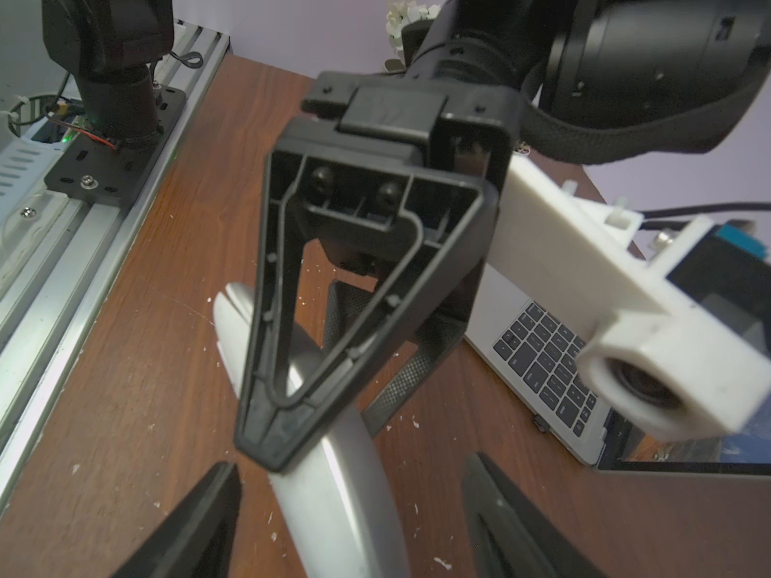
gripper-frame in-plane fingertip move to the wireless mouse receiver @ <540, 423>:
17.6 cm right, 13.8 cm down
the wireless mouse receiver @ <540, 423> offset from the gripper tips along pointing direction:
14.6 cm
